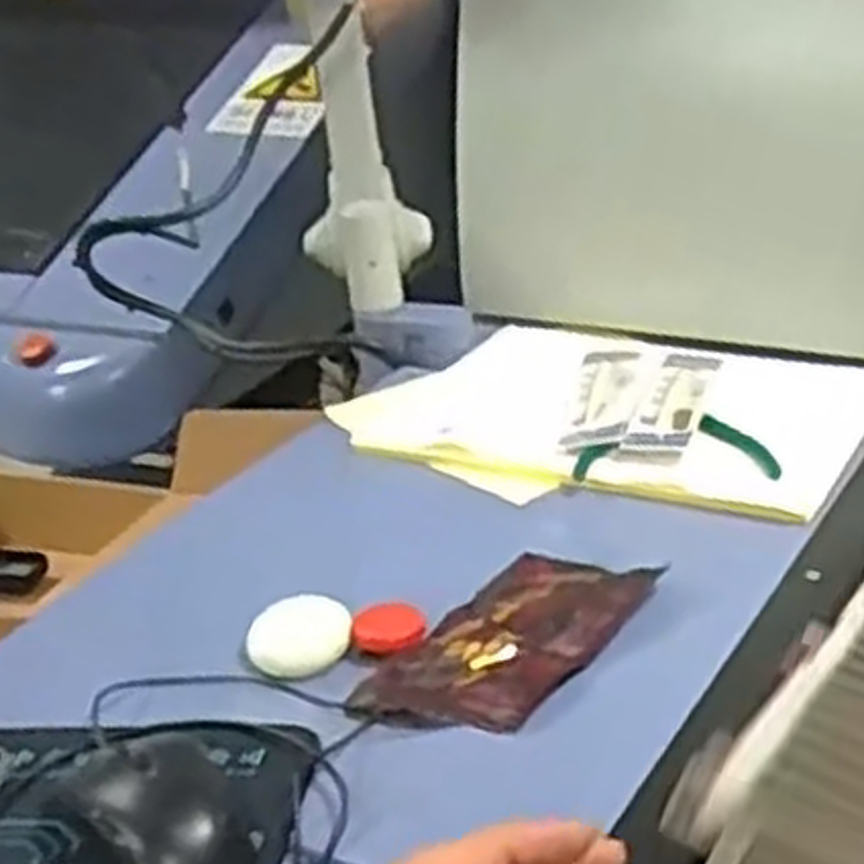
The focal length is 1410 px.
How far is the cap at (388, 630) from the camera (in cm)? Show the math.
Opposite edges: (350, 630), (427, 630)
Physical size ≈ 4.2 cm
Size in the image = 427 - 350 = 77 px
Depth = focal length × physical size / size in the image = 1410 × 4.2 / 77 = 76.9 cm
